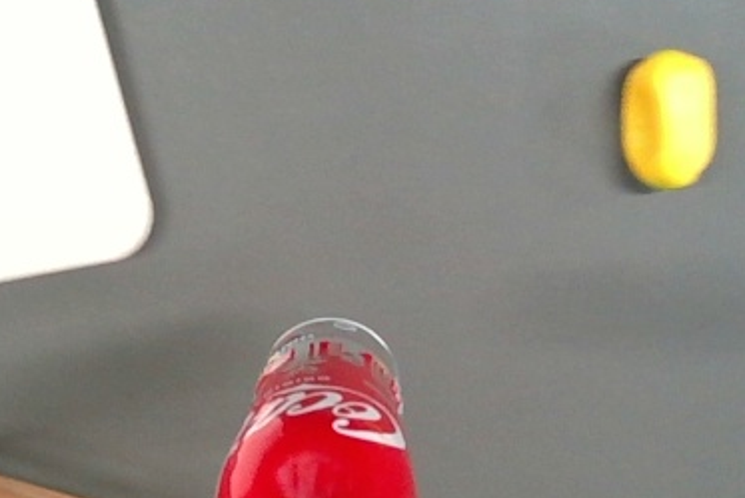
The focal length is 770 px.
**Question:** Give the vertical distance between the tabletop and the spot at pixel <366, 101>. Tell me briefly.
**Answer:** It's 0 millimeters up.

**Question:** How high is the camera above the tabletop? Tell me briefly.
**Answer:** It's 499 millimeters up.

